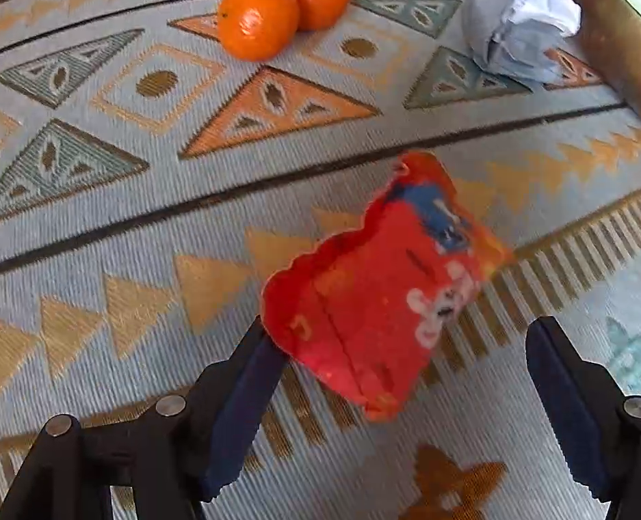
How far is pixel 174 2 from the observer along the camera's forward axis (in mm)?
189

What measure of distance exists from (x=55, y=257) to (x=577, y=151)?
0.813 feet

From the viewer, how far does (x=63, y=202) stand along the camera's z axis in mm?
138

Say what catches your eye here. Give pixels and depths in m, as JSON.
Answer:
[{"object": "cloth", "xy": [67, 249], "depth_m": 0.132}, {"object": "oranges", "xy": [282, 6], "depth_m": 0.154}, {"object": "snack bag", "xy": [385, 283], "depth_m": 0.119}]

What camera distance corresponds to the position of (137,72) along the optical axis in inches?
6.54

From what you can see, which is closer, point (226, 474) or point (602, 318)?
point (226, 474)

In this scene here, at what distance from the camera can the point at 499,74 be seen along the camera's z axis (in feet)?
0.67

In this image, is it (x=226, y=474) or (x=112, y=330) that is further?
(x=112, y=330)

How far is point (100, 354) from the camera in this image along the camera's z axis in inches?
4.76

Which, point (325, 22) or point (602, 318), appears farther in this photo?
point (325, 22)

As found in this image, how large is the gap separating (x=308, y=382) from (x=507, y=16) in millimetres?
202

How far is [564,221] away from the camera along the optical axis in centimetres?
16.9

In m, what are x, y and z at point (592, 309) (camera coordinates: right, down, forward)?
(0.114, 0.024, 0.152)

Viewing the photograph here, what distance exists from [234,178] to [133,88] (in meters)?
0.07

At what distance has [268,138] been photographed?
16.2 centimetres

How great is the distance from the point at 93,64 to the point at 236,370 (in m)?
0.16

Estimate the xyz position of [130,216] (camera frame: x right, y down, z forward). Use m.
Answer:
(-0.069, -0.014, 0.141)

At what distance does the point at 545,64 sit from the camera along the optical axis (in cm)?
18.5
